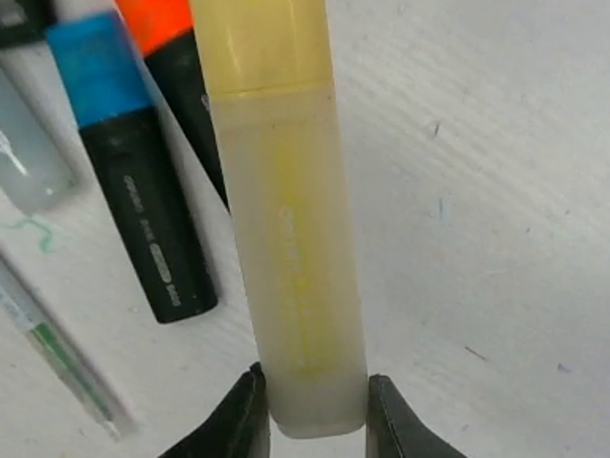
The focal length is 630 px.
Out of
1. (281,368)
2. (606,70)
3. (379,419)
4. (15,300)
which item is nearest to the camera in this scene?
(379,419)

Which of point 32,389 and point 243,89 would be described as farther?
point 32,389

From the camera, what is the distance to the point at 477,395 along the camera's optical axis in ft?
0.749

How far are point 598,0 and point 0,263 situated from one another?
22.8 centimetres

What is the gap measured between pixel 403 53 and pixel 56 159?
12.4cm

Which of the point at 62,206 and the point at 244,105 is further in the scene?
the point at 62,206

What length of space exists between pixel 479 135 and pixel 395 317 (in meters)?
0.071

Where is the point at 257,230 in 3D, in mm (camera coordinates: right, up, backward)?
(-9, 0, -121)

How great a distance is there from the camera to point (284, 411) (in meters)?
0.136

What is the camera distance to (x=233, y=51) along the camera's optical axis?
11.0cm

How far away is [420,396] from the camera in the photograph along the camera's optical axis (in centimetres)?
23.0

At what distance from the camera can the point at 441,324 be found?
22.6 centimetres

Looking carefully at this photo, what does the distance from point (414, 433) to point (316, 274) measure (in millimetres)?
38

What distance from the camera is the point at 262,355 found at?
133 mm

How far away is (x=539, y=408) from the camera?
0.227m

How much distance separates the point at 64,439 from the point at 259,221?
0.174 m

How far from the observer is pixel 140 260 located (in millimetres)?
218

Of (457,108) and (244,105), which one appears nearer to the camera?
(244,105)

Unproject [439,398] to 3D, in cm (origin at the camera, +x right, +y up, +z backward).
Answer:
(5.1, -6.4, -23.0)

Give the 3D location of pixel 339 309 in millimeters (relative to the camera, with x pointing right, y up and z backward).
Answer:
(7, -17, -128)

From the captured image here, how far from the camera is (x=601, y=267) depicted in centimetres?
21.8

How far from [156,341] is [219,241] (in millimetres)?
46

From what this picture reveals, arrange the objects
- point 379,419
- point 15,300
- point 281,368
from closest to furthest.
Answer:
point 379,419
point 281,368
point 15,300
